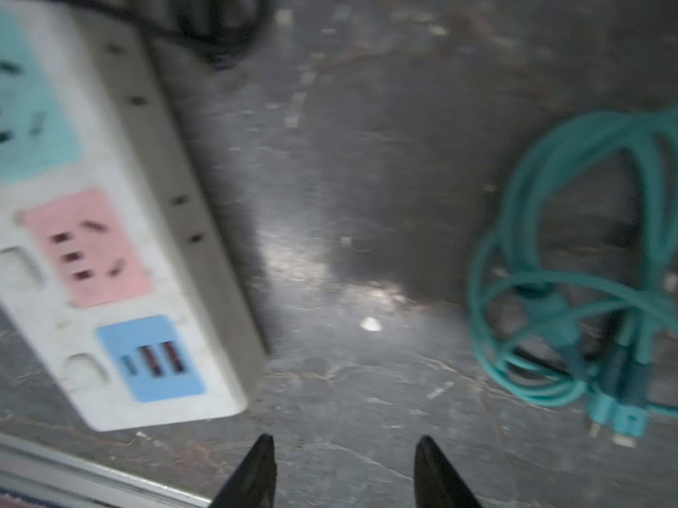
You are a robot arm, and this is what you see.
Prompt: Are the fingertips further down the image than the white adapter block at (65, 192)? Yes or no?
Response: Yes

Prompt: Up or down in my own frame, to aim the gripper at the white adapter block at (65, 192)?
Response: Up

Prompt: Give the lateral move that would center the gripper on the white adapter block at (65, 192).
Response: Left by 8.4 cm

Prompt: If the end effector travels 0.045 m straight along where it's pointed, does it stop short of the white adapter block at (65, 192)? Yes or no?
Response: No

